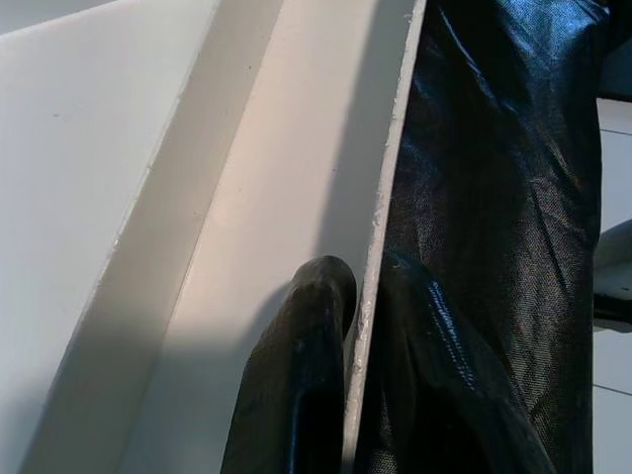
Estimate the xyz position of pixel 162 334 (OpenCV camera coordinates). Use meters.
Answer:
(-0.047, 0.030, 0.126)

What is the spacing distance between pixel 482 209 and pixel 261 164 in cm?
7.8

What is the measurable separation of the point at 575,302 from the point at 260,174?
10.9 cm

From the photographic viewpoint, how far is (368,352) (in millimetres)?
78

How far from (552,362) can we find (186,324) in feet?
0.35

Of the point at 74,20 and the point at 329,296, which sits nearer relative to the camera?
the point at 329,296

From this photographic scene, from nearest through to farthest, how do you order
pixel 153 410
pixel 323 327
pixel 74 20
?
1. pixel 323 327
2. pixel 153 410
3. pixel 74 20

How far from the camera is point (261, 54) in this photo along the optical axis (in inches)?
6.68

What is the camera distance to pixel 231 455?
60 mm

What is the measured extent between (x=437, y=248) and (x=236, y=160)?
0.08m

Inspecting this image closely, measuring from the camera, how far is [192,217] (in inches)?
5.39

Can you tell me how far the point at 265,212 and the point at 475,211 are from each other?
0.231 feet

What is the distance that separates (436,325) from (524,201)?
91 mm

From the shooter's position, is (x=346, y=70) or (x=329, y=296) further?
(x=346, y=70)

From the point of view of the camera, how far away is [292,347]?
6.7 centimetres

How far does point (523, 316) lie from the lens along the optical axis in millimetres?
122

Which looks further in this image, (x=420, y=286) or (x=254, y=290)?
(x=254, y=290)

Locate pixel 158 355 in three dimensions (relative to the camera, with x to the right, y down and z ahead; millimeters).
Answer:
(-47, 36, 124)

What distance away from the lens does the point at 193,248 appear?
13.7 cm

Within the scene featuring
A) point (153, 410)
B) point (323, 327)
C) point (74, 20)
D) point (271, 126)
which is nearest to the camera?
point (323, 327)

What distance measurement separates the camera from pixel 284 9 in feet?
0.51

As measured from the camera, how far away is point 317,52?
0.546 ft

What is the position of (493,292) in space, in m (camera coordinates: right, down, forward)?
(0.054, 0.017, 0.125)
